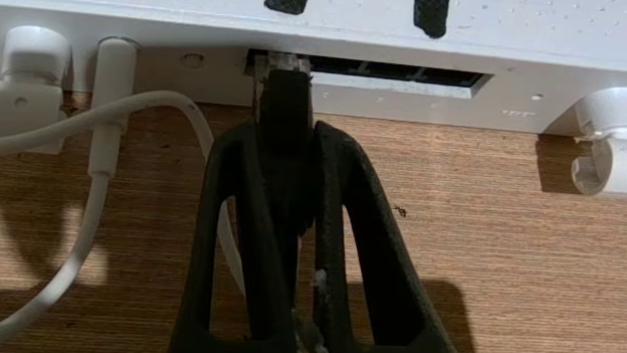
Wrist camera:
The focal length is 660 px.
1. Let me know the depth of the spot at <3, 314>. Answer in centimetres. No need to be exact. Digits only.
13
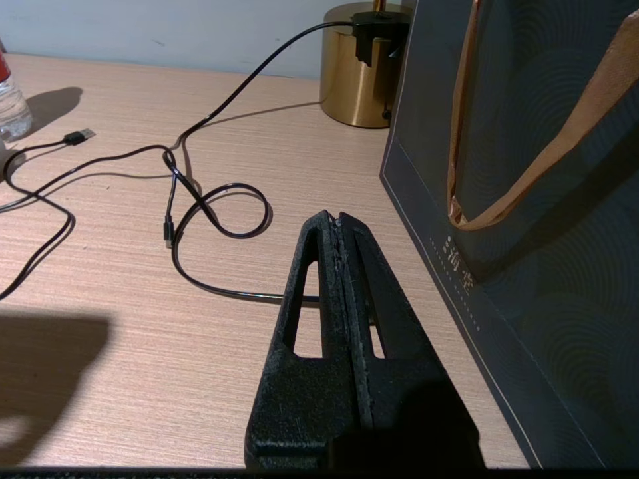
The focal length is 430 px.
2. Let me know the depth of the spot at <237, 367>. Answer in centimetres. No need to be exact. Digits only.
29
